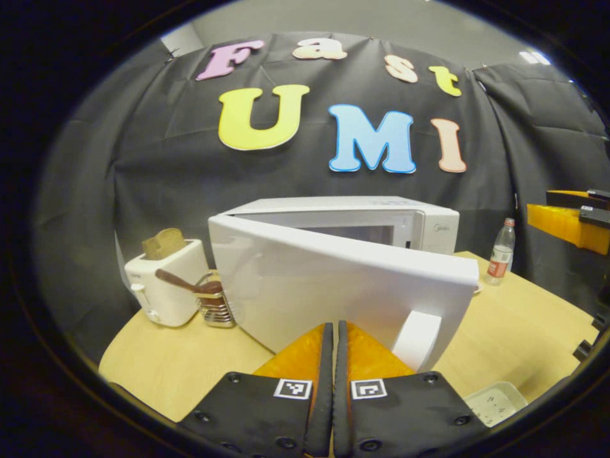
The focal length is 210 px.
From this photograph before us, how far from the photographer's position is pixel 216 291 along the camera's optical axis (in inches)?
14.97

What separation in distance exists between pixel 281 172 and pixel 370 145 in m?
0.352

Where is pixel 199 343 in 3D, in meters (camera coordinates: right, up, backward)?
(-0.237, -0.266, -0.324)

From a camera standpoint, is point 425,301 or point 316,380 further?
point 425,301

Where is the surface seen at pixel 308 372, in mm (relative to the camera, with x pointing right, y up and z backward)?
(-2, -80, -77)

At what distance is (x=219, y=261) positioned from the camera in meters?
0.321

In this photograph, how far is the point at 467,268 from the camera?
0.318 feet

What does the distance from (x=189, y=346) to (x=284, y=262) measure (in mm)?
354

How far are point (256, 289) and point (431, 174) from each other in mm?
828

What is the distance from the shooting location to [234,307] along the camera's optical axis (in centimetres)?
34.3

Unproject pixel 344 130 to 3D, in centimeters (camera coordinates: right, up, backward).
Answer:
(13.4, 42.3, -66.8)

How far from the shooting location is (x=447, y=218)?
0.290 metres

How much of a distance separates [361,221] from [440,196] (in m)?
0.637

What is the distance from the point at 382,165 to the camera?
0.697 m

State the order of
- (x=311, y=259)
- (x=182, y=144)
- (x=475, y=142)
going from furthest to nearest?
(x=475, y=142)
(x=182, y=144)
(x=311, y=259)

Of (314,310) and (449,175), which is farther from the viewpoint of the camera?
(449,175)

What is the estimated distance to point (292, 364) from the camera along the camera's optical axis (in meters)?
0.085

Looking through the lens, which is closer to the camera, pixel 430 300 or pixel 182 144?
pixel 430 300

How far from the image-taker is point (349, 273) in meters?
0.144

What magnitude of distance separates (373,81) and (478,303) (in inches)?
40.01

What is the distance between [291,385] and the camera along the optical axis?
0.062m

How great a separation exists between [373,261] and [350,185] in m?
0.627

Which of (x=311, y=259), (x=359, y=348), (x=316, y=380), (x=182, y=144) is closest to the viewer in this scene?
(x=316, y=380)
